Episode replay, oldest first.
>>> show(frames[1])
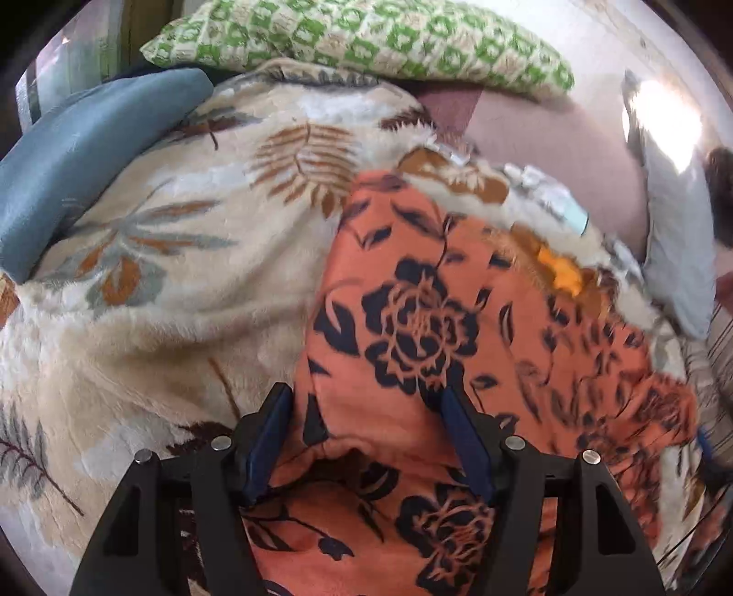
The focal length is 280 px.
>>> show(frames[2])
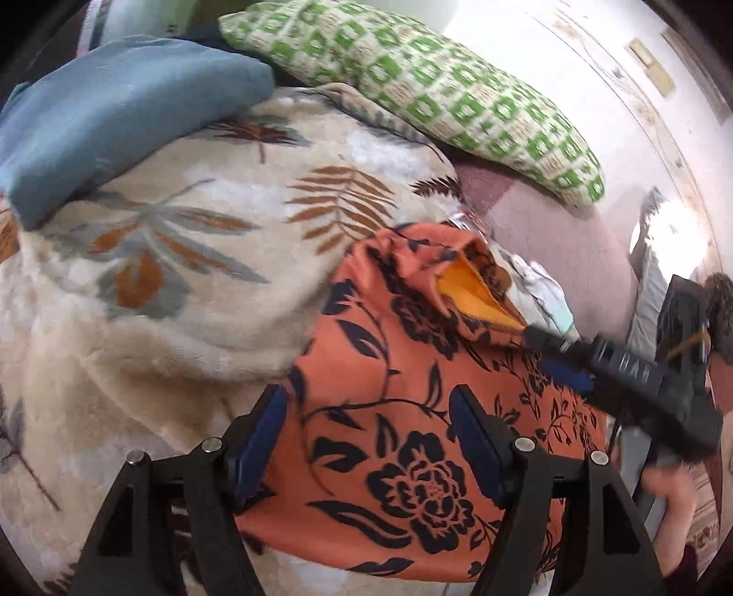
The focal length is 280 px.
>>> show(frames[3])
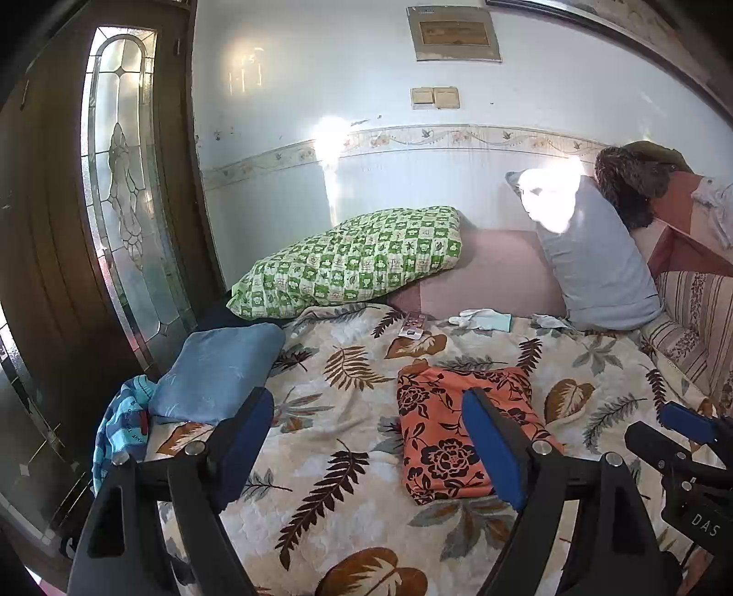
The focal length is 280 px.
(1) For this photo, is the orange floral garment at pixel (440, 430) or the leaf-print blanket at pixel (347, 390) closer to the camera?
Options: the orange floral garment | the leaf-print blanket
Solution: the orange floral garment
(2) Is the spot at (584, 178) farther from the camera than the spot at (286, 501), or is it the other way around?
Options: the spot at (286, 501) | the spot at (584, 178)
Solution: the spot at (584, 178)
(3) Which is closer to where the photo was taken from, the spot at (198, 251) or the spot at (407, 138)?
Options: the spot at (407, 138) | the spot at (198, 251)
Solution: the spot at (407, 138)
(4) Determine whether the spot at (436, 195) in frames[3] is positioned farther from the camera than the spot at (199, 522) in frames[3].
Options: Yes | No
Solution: Yes
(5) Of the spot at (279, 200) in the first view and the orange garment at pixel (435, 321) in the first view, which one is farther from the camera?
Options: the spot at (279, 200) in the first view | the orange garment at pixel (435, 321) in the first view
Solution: the spot at (279, 200) in the first view
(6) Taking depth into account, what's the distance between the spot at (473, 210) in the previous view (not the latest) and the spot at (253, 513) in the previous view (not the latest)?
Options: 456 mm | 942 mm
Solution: 456 mm
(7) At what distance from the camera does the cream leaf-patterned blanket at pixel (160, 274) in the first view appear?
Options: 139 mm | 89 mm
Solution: 139 mm
